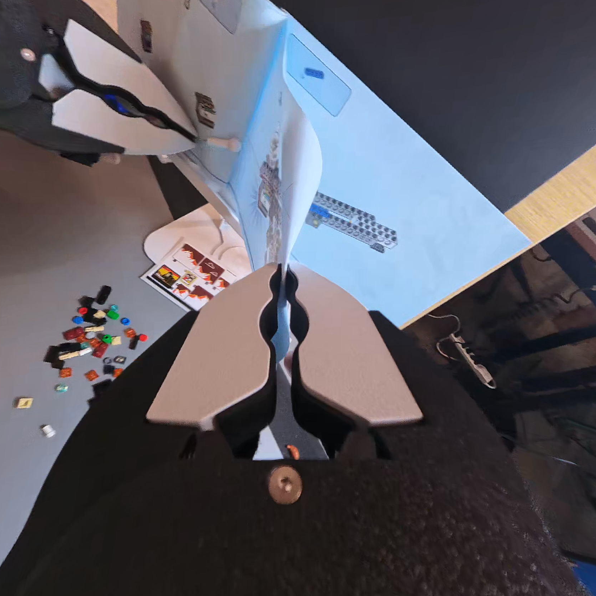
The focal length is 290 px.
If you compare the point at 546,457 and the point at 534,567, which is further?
the point at 546,457

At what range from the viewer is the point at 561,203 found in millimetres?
152

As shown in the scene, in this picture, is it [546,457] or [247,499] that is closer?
[247,499]

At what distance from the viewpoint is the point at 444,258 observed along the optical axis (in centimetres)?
19.0

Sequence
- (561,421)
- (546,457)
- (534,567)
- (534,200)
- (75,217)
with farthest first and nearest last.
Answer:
(561,421)
(546,457)
(75,217)
(534,200)
(534,567)

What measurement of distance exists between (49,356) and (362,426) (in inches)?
13.37

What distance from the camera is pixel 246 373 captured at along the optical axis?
7.5 centimetres

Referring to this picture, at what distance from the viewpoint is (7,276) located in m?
0.292

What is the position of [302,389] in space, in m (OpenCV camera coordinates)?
(0.001, 0.023, 0.072)

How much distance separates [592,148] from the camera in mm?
139

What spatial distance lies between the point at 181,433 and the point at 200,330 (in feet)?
0.106

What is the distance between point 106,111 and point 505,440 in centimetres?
176.0

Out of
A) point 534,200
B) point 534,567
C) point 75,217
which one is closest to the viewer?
point 534,567

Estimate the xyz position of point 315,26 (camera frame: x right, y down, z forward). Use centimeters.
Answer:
(1.1, -17.2, 17.4)

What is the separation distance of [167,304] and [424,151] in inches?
12.27

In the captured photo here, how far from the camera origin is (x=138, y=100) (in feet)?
0.621

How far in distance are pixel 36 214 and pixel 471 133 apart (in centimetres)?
44.9

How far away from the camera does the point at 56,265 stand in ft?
1.034

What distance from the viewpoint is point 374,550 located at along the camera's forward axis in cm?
4.5

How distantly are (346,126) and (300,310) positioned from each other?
0.149 m

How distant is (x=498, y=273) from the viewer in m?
1.881

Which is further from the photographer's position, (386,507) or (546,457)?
(546,457)

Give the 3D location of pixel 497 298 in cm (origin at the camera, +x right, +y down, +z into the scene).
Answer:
(129.4, 0.0, 193.3)
